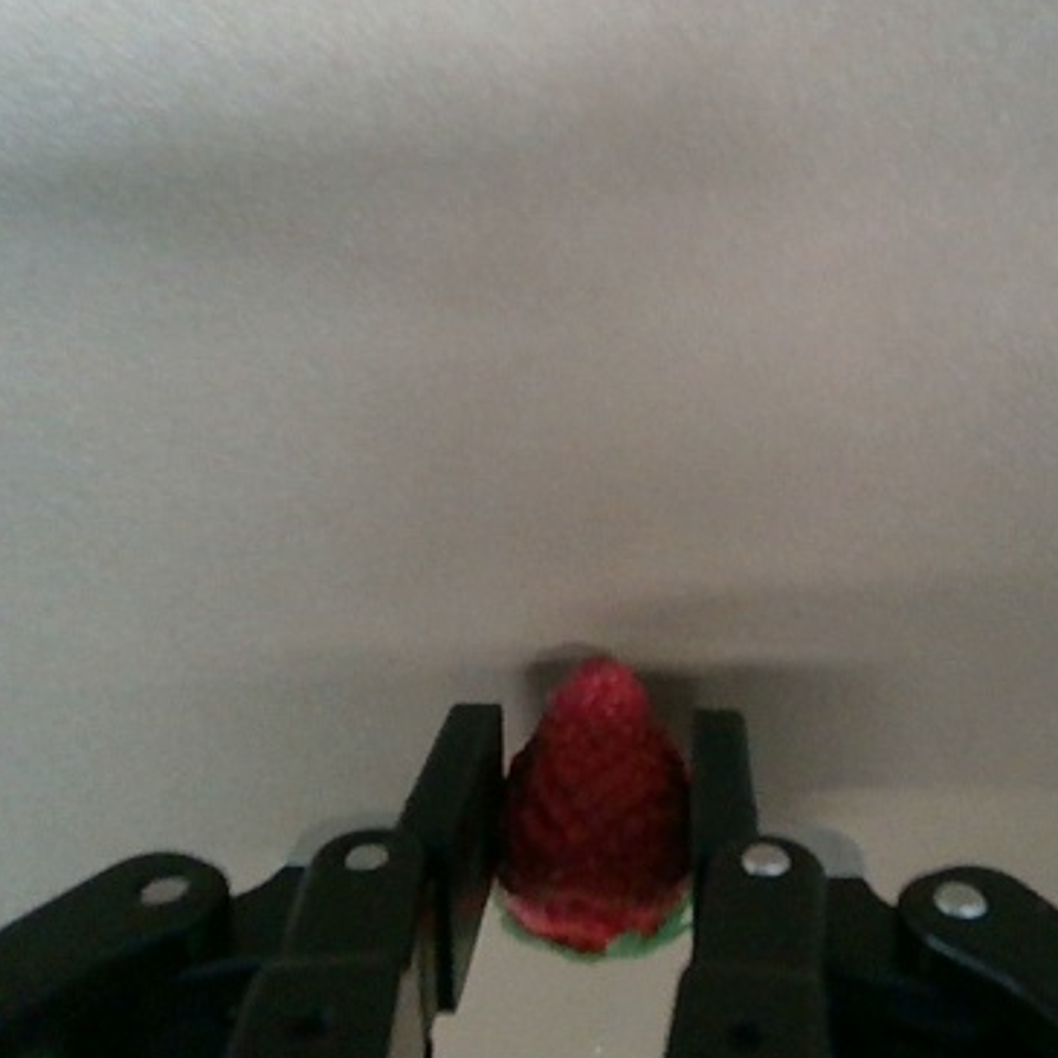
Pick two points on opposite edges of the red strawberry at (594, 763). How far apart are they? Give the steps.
True size ~ 3.8 cm
Endpoints: (594, 659), (594, 952)
Apparent size = 952 - 659 = 293 px
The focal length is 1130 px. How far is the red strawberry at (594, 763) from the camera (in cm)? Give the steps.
Distance = focal length * true size / apparent size = 1130 * 3.8 / 293 = 14.7 cm
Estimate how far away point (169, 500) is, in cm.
15.7
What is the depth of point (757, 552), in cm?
15.6
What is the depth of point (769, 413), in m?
0.149
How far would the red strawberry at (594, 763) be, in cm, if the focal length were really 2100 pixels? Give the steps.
Distance = focal length * true size / apparent size = 2100 * 3.8 / 293 = 27.2 cm
